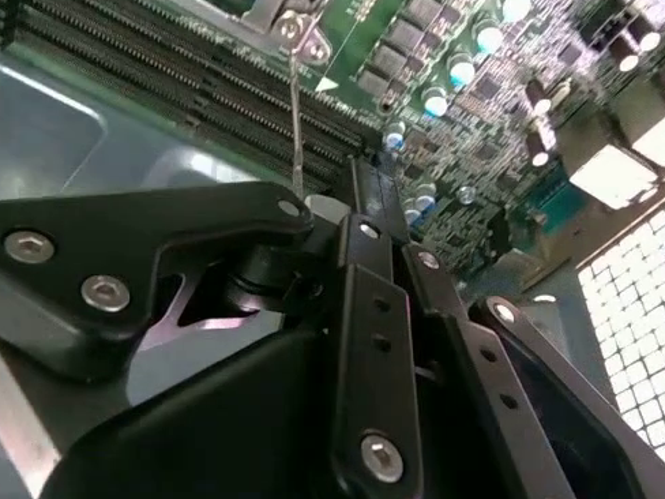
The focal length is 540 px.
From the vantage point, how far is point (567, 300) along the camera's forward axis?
0.646 ft

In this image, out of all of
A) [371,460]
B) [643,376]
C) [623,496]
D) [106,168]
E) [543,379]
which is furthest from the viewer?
[106,168]

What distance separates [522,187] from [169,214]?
0.17 m

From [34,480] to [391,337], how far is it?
53 mm

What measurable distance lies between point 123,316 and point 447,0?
144 millimetres

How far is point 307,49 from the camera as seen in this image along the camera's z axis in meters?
0.19

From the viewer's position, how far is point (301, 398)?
0.08 m

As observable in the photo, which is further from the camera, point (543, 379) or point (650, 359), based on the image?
point (650, 359)

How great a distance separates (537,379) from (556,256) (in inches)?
4.44

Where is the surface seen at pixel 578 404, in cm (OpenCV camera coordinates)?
(4.6, 2.9, 10.3)

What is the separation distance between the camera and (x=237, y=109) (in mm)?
207

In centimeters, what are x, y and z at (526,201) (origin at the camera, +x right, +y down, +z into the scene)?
(8.1, -2.0, 22.4)

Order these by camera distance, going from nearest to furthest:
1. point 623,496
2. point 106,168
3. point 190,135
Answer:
point 623,496
point 106,168
point 190,135

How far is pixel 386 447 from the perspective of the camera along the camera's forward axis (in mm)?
67

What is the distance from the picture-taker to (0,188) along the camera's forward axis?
0.17m

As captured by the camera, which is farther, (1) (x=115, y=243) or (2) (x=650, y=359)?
(2) (x=650, y=359)

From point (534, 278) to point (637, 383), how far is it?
0.07 m

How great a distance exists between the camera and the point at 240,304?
0.11 meters

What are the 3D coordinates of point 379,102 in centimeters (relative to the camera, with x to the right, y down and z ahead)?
(1.8, -5.5, 20.1)

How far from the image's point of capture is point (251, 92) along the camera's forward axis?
0.20 meters

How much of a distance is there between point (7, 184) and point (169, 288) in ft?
0.36

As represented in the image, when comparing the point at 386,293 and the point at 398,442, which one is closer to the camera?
the point at 398,442

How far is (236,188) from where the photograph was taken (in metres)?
0.11
